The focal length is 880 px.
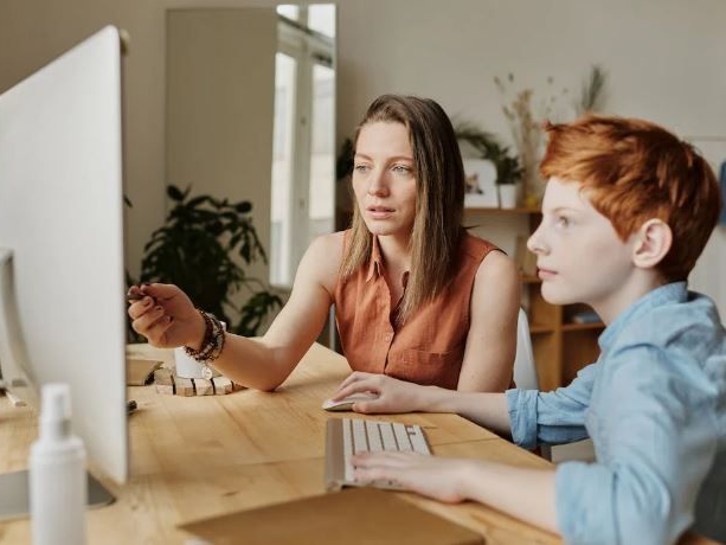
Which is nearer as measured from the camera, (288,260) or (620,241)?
(620,241)

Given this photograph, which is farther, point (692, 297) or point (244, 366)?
point (244, 366)

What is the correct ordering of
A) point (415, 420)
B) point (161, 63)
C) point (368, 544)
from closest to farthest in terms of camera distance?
point (368, 544), point (415, 420), point (161, 63)

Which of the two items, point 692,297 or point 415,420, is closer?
point 692,297

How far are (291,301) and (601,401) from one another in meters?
0.96

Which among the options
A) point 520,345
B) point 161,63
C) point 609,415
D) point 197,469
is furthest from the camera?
point 161,63

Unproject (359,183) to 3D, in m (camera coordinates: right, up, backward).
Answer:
(-0.01, 0.18, -1.78)

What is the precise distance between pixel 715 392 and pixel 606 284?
20 cm

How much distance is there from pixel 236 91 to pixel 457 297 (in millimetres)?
2546

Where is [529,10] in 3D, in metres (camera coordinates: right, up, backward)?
(0.89, 1.41, -4.68)

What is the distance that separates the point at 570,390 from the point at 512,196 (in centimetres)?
316

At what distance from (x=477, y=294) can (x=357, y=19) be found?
2892 millimetres

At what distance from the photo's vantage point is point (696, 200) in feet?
3.48

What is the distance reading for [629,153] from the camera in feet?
3.51

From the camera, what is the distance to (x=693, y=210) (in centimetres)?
106

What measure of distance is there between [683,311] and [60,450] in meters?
0.69

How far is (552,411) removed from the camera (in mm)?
1388

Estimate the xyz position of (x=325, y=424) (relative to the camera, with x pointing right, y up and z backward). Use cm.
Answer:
(-6, -24, -138)

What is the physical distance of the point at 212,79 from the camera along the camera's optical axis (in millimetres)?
4043

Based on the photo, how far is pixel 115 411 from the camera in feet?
2.63

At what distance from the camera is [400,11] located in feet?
14.6

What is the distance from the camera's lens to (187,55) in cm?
405

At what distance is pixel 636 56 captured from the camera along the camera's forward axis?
4.94m
